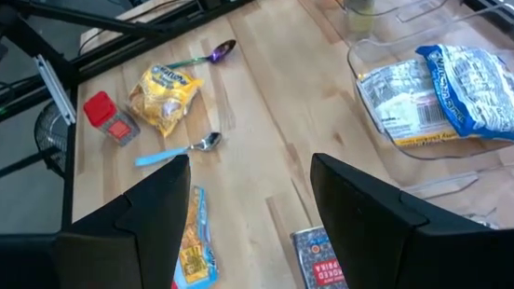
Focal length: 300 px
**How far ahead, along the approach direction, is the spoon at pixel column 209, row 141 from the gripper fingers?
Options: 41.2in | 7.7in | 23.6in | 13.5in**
13.5in

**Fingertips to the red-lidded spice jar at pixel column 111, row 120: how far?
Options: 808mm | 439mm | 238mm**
439mm

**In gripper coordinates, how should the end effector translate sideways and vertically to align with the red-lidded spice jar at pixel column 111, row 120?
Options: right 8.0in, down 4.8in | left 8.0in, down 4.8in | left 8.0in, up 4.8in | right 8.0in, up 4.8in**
left 8.0in, down 4.8in

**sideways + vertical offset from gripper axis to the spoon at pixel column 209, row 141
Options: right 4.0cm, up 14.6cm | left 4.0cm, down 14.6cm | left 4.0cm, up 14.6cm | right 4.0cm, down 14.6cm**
left 4.0cm, down 14.6cm

